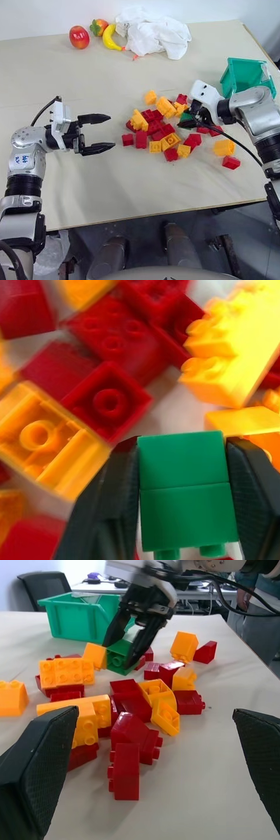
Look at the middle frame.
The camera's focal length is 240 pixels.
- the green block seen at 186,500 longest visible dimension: 3.2 cm
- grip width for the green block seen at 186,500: 1.9 cm
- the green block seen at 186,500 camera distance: 8.1 cm
